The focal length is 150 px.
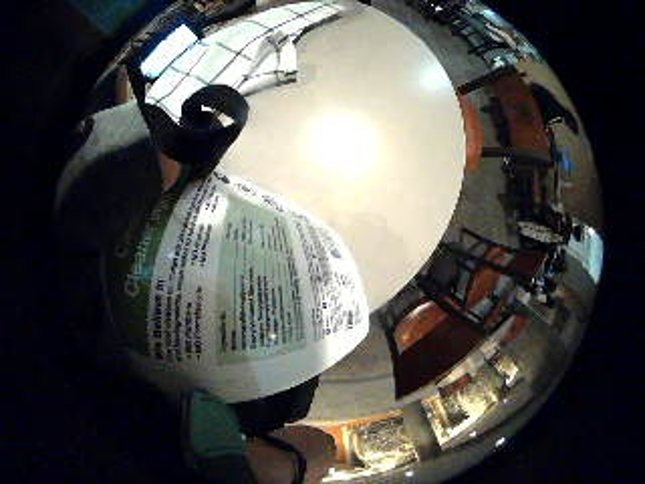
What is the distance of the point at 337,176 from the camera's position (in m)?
0.159

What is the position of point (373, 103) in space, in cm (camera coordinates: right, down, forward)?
(5.4, -15.2, 13.8)

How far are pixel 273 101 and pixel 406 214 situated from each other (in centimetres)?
20.7

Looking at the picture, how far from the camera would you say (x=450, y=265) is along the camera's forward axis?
1141mm

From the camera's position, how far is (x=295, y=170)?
152 millimetres

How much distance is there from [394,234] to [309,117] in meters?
0.170

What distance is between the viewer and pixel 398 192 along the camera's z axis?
0.559 ft

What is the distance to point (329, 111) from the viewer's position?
138mm

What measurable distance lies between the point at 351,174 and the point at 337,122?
0.061 m

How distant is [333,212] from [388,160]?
0.292ft

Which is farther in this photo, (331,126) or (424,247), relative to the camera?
(424,247)

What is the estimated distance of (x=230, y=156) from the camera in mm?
138

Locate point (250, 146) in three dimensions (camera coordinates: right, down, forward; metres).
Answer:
(-0.082, -0.093, 0.138)

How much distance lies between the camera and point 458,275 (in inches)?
46.09

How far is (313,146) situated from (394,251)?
16.2 centimetres

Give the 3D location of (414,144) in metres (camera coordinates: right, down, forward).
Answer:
(0.108, -0.111, 0.155)

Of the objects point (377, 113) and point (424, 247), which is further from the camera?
point (424, 247)

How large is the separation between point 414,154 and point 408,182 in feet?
0.123

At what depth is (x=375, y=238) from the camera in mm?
184

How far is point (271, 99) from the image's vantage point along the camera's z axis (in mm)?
126
